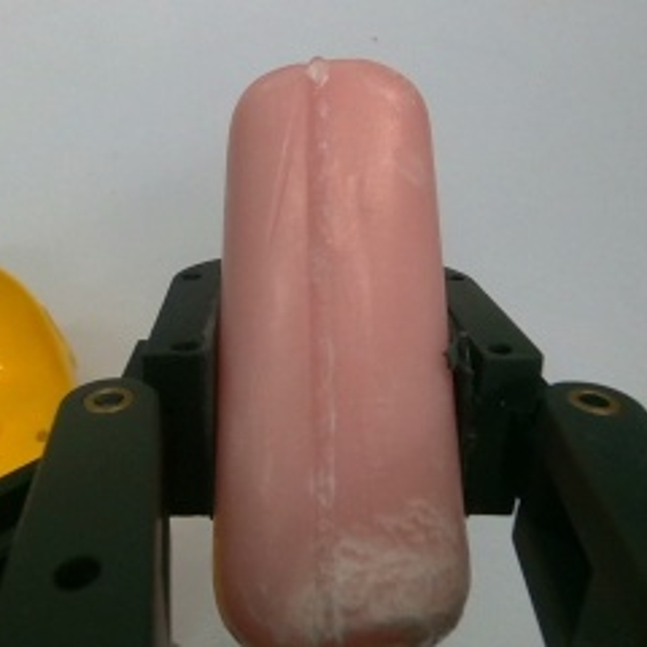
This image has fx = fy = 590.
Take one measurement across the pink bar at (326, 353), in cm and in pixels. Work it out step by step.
Real size ~ 3.2 cm
Edge pixels: (219, 353), (443, 353)
Size in pixels = 443 - 219 = 224 px
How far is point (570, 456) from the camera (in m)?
0.067
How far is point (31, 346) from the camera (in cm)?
18.7
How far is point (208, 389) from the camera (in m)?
0.083
